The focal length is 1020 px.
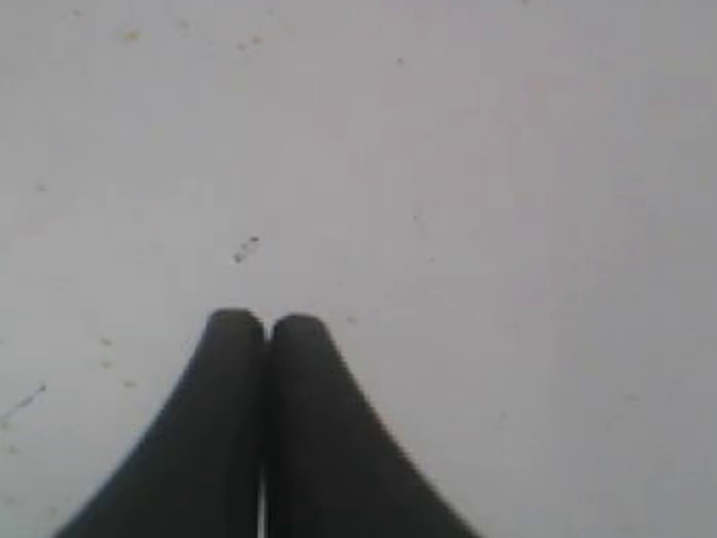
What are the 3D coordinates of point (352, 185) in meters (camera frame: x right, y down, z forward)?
(-0.002, -0.021, 0.260)

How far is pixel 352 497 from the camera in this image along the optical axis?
83mm

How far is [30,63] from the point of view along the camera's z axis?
252mm

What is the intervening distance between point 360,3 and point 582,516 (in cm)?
13.9

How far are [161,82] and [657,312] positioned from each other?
0.455 ft

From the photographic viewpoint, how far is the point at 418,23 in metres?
0.268

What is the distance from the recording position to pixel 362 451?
9.0 centimetres

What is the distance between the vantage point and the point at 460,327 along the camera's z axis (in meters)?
0.260

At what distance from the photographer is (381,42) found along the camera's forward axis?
0.872 ft

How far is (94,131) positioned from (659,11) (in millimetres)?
153

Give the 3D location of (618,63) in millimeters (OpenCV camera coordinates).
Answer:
(69, -55, 274)

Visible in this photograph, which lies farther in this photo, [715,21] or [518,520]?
[715,21]

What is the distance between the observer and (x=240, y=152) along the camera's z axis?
25.7cm

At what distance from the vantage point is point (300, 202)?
25.8cm

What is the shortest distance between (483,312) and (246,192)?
6.6 centimetres

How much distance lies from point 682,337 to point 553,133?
60mm

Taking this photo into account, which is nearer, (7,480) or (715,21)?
(7,480)

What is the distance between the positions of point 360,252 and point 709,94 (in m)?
0.103

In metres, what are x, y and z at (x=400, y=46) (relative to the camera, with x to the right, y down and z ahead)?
(0.011, -0.058, 0.267)

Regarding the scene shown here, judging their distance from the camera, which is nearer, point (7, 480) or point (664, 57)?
point (7, 480)

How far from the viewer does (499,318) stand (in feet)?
0.859
